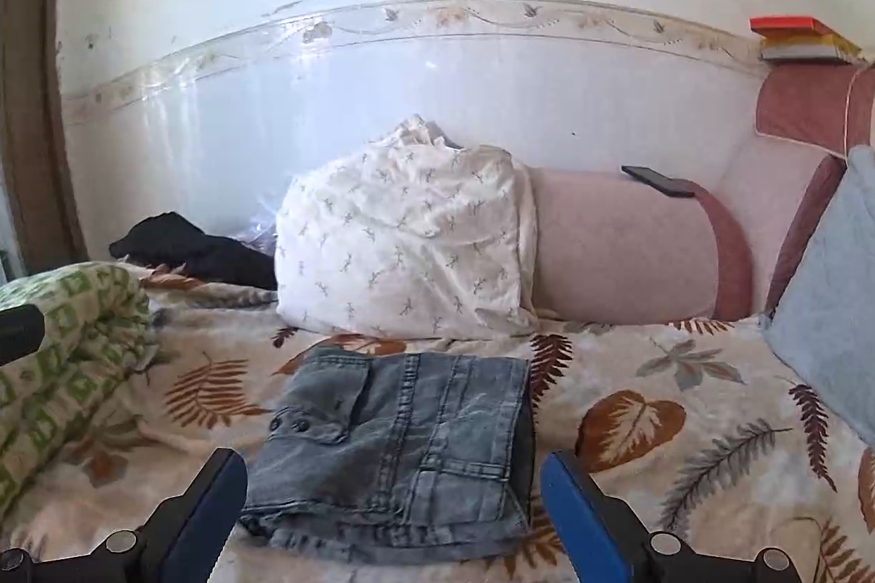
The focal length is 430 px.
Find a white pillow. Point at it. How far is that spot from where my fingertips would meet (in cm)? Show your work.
Where the fingertips would meet: at (391, 454), depth ≈ 12.9 cm
White pillow: at (413, 236), depth ≈ 57.4 cm
Ahead = object depth - fingertip depth = 57.4 - 12.9 = 44.5 cm
Right of the fingertips ≈ 3.3 cm
Down from the fingertips ≈ -17.1 cm
Distance = √(ahead² + right² + down²) = √(44.5² + 3.3² + (-17.1)²) = 47.8 cm
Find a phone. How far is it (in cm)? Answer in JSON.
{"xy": [639, 173], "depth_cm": 70.4}
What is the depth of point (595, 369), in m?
0.497
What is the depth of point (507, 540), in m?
0.283
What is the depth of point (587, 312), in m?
0.625
